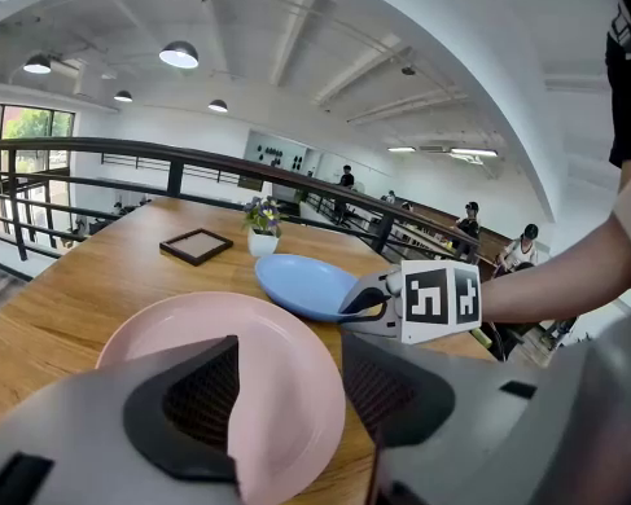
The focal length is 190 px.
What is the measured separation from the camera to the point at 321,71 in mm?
3311

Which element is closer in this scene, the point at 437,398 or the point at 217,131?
the point at 437,398

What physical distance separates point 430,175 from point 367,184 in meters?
1.929

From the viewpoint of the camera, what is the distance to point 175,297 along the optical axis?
0.709 feet

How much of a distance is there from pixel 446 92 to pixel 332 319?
4410 millimetres

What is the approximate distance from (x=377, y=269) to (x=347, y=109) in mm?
5664

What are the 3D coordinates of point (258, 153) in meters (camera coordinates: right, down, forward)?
(-1.655, -2.981, 5.256)

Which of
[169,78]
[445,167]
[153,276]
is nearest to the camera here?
[153,276]

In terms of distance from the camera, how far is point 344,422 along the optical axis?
0.521ft

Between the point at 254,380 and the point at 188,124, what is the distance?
242.24 inches

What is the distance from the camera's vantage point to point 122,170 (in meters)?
3.544

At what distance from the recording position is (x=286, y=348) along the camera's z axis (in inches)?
9.65

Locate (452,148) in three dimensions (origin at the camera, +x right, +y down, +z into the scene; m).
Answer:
(3.446, -2.496, 4.016)

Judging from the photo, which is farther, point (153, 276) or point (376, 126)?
point (376, 126)

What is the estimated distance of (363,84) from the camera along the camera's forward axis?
11.125 feet

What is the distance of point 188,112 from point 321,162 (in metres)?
4.054

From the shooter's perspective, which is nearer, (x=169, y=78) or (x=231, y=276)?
(x=231, y=276)

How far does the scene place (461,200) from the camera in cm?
439.2

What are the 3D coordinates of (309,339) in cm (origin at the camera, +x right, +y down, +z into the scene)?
(-0.7, 11.8, 25.1)

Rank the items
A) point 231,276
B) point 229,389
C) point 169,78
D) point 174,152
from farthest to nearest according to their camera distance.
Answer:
point 169,78, point 174,152, point 231,276, point 229,389

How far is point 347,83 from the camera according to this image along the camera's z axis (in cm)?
333.3

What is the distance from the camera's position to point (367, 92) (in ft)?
11.966

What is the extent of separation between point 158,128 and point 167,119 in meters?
0.358
